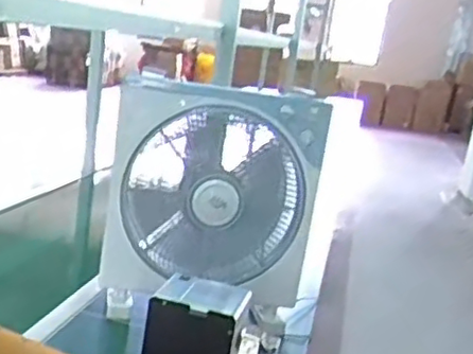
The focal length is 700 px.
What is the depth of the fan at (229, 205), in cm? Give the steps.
Opposite edges: (170, 80), (145, 292)
Real span ≈ 38.0 cm
Span in pixels = √((170 - 145)² + (292 - 80)²) = 213 px
Distance from the camera = focal length · real span / span in pixels = 700 · 38.0 / 213 = 124.9 cm
